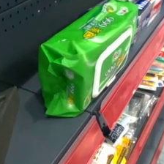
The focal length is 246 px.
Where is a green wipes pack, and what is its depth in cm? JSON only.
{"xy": [91, 53], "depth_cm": 29.9}
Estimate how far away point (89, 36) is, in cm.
32.0
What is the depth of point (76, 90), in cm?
31.8
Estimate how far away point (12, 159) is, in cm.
30.6
